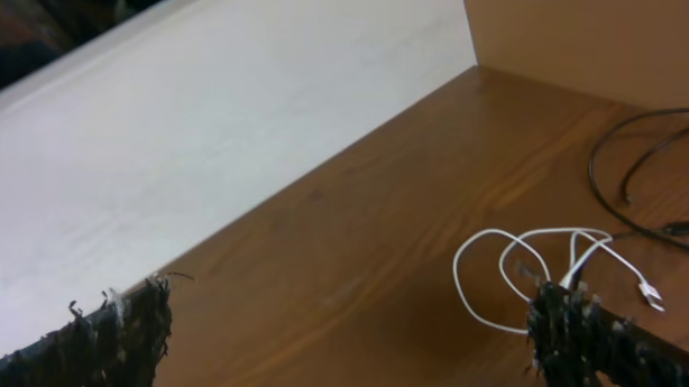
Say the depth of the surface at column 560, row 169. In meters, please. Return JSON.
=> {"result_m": 0.508}
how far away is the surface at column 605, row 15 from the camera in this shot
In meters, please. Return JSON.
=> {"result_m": 0.503}
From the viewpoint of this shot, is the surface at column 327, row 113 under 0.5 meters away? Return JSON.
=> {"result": false}
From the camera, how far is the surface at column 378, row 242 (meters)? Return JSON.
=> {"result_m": 0.542}
